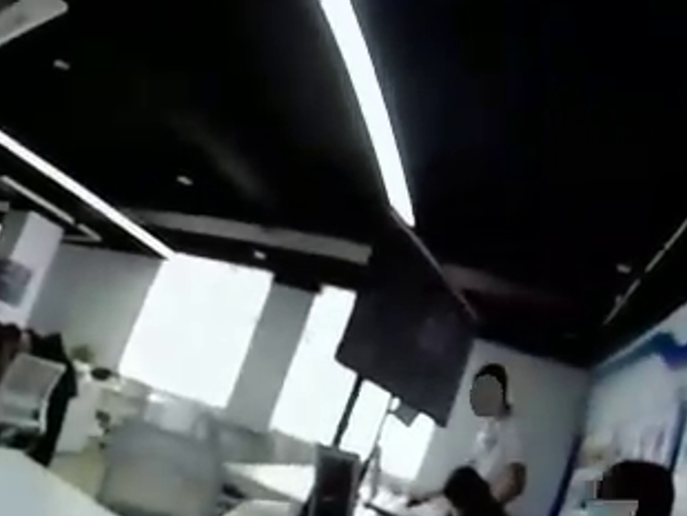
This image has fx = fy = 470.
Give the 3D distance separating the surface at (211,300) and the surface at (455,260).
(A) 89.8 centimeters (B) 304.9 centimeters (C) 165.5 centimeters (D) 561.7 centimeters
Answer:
B
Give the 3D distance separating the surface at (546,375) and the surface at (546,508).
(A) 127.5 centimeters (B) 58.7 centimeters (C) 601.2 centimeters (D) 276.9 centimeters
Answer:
A
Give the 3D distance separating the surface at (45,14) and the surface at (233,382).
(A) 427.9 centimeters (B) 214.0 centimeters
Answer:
A
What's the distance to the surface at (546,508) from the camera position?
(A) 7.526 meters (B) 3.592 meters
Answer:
B
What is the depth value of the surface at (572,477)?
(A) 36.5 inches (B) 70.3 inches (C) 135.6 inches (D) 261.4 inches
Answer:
C
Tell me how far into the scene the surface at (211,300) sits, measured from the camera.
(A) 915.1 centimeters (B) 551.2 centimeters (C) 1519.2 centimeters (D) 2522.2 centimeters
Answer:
B
